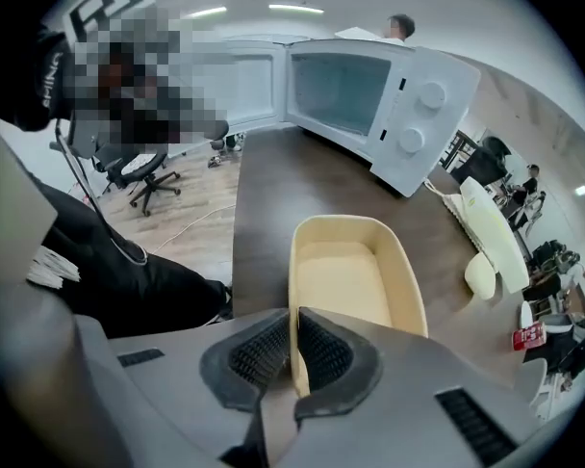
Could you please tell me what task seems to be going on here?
A gripper seems to be holding or moving an open container by its edge, possibly to put it in the open appliance.

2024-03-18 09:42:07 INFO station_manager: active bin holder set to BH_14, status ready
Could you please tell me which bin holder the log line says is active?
BH_14

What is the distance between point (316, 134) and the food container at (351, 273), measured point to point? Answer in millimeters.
Around 419 mm, point to point.

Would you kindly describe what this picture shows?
A fisheye view shows a dark gripper at the edge of a pale yellow container on a dark brown table, with an open white microwave behind it and office chairs and people in the room beyond.

